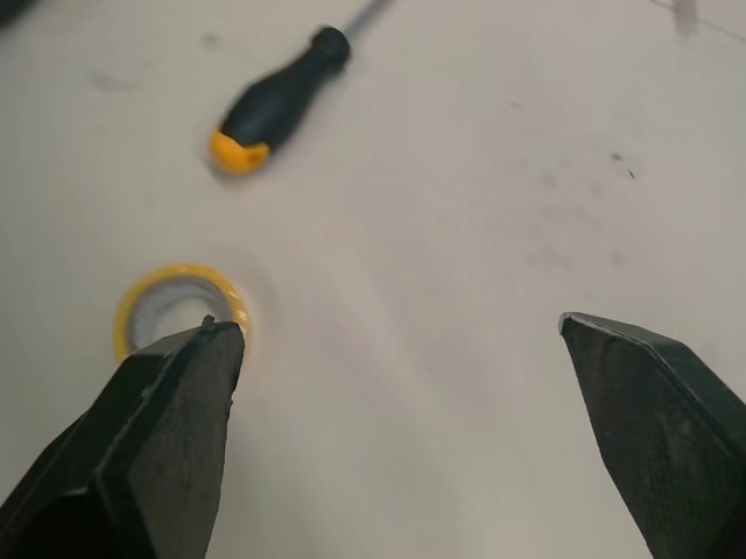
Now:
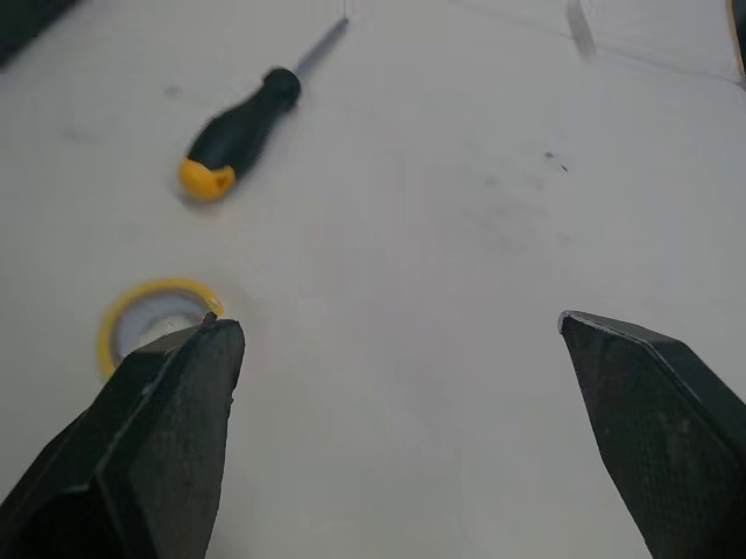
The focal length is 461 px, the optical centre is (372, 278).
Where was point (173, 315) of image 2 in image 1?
[191, 303]
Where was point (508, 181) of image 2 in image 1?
[566, 184]
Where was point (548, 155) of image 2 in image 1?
[615, 157]
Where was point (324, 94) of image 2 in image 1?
[376, 59]
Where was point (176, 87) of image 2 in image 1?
[214, 36]
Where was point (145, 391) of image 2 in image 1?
on the gripper
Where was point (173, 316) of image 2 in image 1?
[191, 305]
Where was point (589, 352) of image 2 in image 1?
on the gripper
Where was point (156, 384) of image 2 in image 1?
on the gripper
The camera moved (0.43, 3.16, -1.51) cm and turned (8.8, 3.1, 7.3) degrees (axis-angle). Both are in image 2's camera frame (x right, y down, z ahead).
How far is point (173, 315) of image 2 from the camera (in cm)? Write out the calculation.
Match in image 1: (191, 303)
Lens distortion: small
Without the rotation = (191, 303) rotated by (-8.8, -3.1, -7.3) degrees = (166, 402)
Shift in y = 402 − 315 = 87 px
Pixels from centre = 402 − 278 = 124 px
Depth = (focal length × move down − pixels from centre × move ahead) ÷ shift = (461 × 3.16 − 124 × (-1.51)) ÷ 87 = (1456.76 − (-187.24)) ÷ 87 = 1644 ÷ 87 = 18.9 cm
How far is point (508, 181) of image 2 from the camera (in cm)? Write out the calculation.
Match in image 1: (566, 184)
Lens distortion: small
Without the rotation = (566, 184) rotated by (-8.8, -3.1, -7.3) degrees = (525, 236)
Shift in y = 236 − 181 = 55 px
Pixels from centre = 236 − 278 = -42 px
Depth = (focal length × move down − pixels from centre × move ahead) ÷ shift = (461 × 3.16 − (-42) × (-1.51)) ÷ 55 = (1456.76 − 63.42) ÷ 55 = 1393.34 ÷ 55 = 25.3 cm
